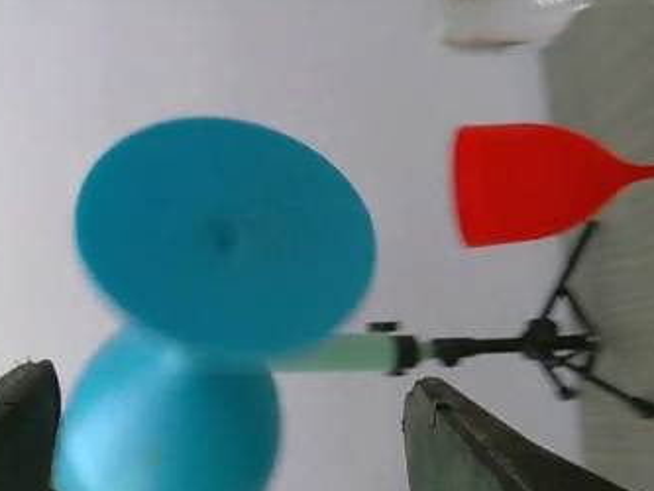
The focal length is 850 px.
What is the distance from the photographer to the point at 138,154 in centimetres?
20.1

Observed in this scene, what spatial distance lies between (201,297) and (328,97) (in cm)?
82.1

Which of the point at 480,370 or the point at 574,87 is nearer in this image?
the point at 574,87

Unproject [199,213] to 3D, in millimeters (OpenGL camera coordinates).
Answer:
(-31, 8, -201)

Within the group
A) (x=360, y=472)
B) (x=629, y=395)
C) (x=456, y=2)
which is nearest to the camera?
(x=456, y=2)

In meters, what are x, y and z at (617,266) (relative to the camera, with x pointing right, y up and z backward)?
(0.246, -0.018, -0.752)

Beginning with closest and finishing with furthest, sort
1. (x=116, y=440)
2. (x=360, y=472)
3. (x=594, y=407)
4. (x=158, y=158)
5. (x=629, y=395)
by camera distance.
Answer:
(x=158, y=158), (x=116, y=440), (x=629, y=395), (x=594, y=407), (x=360, y=472)

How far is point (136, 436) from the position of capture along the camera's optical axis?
0.879 feet

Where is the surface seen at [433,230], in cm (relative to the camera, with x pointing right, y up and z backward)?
(11.6, 1.6, -97.3)

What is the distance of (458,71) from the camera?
1.01 metres

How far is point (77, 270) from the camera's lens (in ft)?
3.06

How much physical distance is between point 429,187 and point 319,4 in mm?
252

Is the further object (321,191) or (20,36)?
(20,36)

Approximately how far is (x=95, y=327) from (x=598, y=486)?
0.88 m

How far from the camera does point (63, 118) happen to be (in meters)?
0.96

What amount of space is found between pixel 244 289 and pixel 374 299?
76.3 centimetres

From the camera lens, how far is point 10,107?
0.96 meters

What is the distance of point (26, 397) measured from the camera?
11.8 centimetres

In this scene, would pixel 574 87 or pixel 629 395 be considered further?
pixel 574 87

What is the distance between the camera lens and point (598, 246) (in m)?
0.80

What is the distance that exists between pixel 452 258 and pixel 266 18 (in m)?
0.35

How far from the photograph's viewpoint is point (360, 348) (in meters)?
0.70

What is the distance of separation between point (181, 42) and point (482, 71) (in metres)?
0.35
